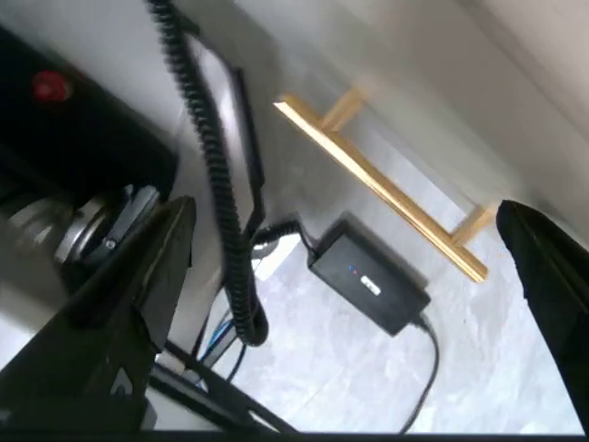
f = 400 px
- Determine whether the spot at pixel (x=3, y=70) or the small black box at pixel (x=366, y=276) is closer to the camera.
- the spot at pixel (x=3, y=70)
- Seen from the camera, which is farther off, the spot at pixel (x=120, y=163) or the spot at pixel (x=393, y=314)?
- the spot at pixel (x=393, y=314)
- Can you tell if the spot at pixel (x=90, y=63) is more than 1 metre away from the camera? (Y/N)
- N
- For this image, determine the depth of the spot at pixel (x=46, y=103). (in m) A rough figure will do.
- 0.42 metres
- Guess how far the spot at pixel (x=393, y=246) is from the lens. (in m) A rough figure will do.
- 0.67 metres
- Need depth of the spot at pixel (x=178, y=402) from the camera. (in m) A rough figure will do.
- 0.24 metres
